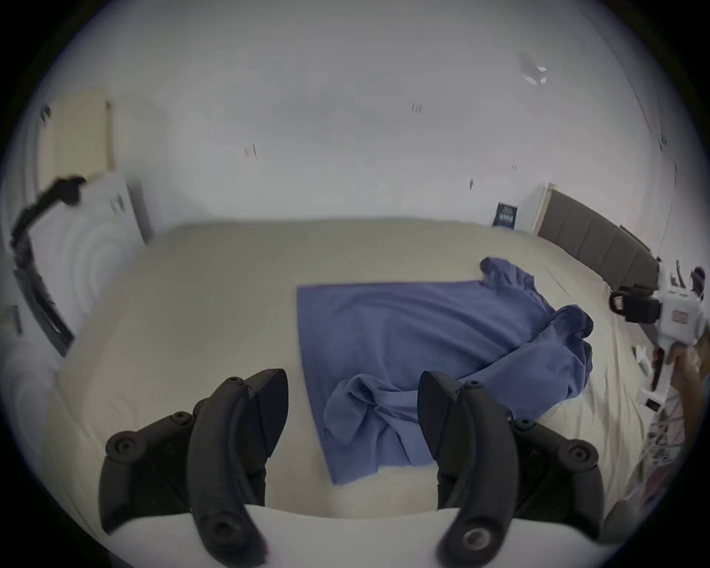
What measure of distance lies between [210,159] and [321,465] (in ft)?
3.31

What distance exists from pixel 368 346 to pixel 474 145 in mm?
984

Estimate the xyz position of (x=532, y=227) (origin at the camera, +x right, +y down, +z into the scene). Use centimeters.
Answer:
(112.3, -36.2, 98.9)

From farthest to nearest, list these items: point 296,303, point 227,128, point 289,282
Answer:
point 227,128 → point 289,282 → point 296,303

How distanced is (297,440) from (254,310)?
242 millimetres

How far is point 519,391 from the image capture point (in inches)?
8.97

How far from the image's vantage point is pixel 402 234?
68.0 cm

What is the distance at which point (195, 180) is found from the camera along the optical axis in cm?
65.5

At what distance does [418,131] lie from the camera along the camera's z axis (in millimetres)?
674

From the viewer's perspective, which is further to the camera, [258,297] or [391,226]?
[391,226]

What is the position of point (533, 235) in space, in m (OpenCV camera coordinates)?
(1.047, -0.289, 0.921)

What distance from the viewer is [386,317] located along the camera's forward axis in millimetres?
348

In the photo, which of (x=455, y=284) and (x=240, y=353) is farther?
(x=455, y=284)

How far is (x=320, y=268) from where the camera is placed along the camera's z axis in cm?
48.2

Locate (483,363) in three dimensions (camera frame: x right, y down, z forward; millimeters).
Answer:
(196, 121, 270)

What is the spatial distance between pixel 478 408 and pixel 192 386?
13.58 inches

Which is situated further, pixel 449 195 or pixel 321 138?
pixel 449 195

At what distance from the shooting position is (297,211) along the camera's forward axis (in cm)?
82.3

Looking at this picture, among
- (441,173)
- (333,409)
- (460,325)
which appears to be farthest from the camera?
(441,173)

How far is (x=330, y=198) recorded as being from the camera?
811 millimetres

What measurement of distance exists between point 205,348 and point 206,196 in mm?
764

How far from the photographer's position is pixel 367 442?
7.51 inches

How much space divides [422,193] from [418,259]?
0.46m
